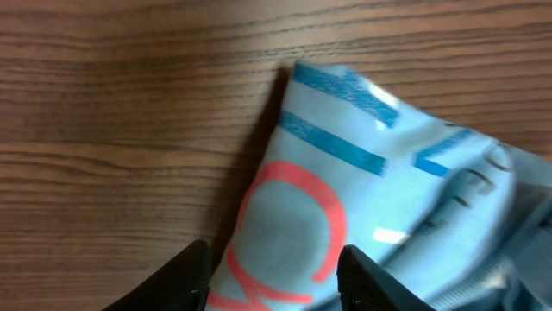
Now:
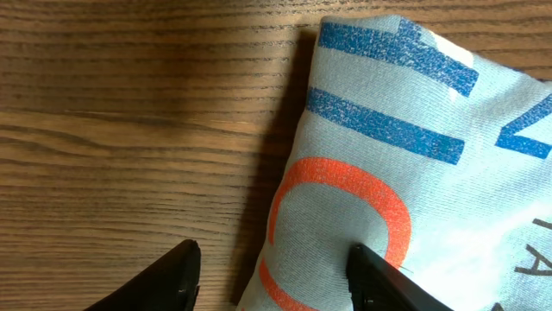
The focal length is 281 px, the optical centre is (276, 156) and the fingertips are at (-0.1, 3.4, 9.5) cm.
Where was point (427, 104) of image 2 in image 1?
[361, 130]
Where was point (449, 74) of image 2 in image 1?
[379, 111]
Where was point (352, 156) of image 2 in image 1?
[306, 163]
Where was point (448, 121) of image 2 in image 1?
[376, 144]
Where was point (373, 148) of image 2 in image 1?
[322, 158]
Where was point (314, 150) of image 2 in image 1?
[280, 156]
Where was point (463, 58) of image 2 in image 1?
[390, 101]
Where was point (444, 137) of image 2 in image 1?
[373, 156]
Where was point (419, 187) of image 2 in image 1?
[352, 191]
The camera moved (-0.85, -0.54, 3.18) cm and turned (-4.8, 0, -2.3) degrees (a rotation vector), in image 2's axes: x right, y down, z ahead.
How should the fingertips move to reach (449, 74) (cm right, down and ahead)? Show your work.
Match in image 1: (379, 111)
Lens distortion: small
Corrected for the turn = (379, 111) rotated by (4.8, 0, 2.3) degrees = (383, 91)
Shift in x = 383 - 449 = -66 px
Pixels from centre = 383 - 276 = 107 px
Depth = (focal length · move right - pixels from centre · move ahead) / shift = (281 · (-0.85) - 107 · 3.18) / (-66) = (-238.85 - 340.26) / (-66) = -579.11 / (-66) = 8.8 cm
Right of the camera = (x - centre x) · depth / focal length = (449 - 276) · 8.8 / 281 = 5.4 cm
Down from the camera = (y - centre y) · depth / focal length = (74 - 156) · 8.8 / 281 = -2.6 cm
Offset = (right, down, depth) - fingertips = (5.4, -2.6, 8.8) - (-0.1, 3.4, 9.5) = (5.5, -6.0, -0.7) cm
If I closed now, would that point be between the fingertips? no
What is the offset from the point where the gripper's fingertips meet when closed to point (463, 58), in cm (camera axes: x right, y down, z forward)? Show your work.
Match in image 1: (390, 101)
Lens distortion: small
Corrected for the turn = (390, 101) rotated by (4.8, 0, 2.3) degrees = (395, 81)
Shift in x = 395 - 463 = -68 px
Pixels from centre = 395 - 276 = 119 px
Depth = (focal length · move right - pixels from centre · move ahead) / shift = (281 · (-0.85) - 119 · 3.18) / (-68) = (-238.85 - 378.42) / (-68) = -617.27 / (-68) = 9.1 cm
Right of the camera = (x - centre x) · depth / focal length = (463 - 276) · 9.1 / 281 = 6.1 cm
Down from the camera = (y - centre y) · depth / focal length = (58 - 156) · 9.1 / 281 = -3.2 cm
Offset = (right, down, depth) - fingertips = (6.1, -3.2, 9.1) - (-0.1, 3.4, 9.5) = (6.2, -6.6, -0.4) cm
If I closed now, would that point be between the fingertips? no
